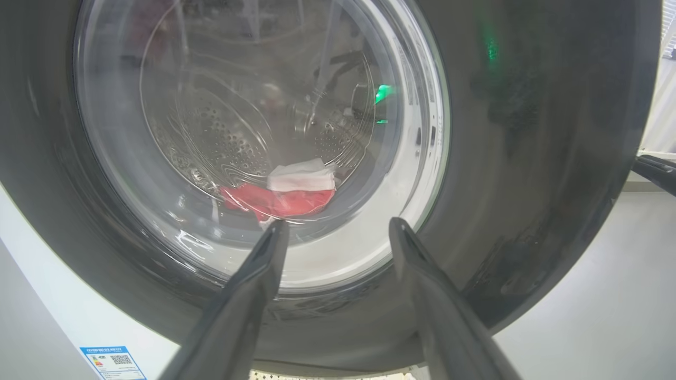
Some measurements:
the spot at (571, 323) depth estimate: 60.7 centimetres
true distance the spot at (117, 343) to the spot at (604, 360): 94.3 centimetres
closer: the spot at (117, 343) or the spot at (569, 348): the spot at (117, 343)
the spot at (602, 366) camera depth: 50.8 centimetres
the spot at (604, 360) z-depth: 52.1 centimetres
